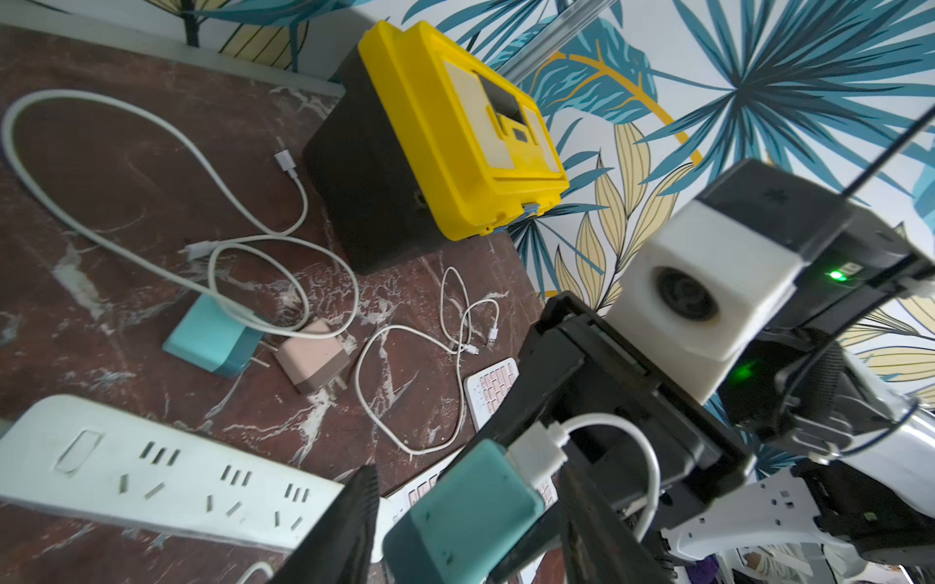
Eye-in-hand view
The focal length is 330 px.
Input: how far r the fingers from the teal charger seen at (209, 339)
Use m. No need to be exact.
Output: 0.20 m
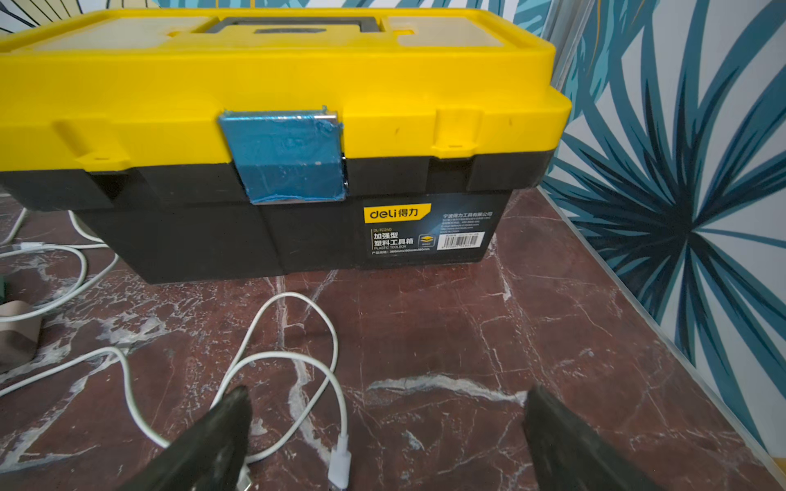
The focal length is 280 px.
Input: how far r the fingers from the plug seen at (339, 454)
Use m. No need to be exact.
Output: 0.10 m
